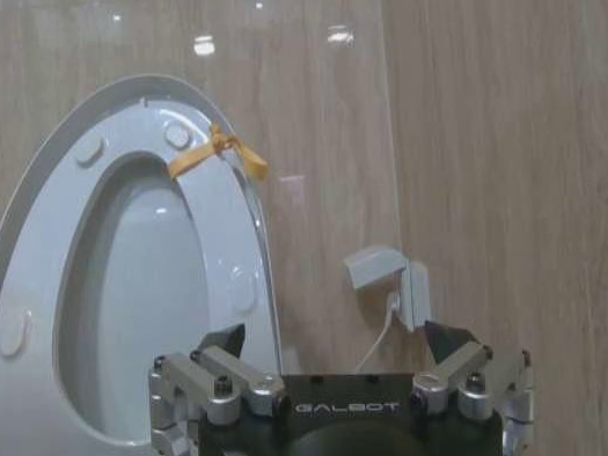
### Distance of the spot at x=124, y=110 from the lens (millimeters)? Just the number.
595

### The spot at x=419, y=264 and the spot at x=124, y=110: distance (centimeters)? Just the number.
56.5

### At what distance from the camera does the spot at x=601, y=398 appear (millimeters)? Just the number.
370

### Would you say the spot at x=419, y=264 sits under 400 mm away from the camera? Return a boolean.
false

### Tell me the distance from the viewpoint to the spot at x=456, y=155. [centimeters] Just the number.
64.6

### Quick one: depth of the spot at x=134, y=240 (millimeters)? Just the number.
577

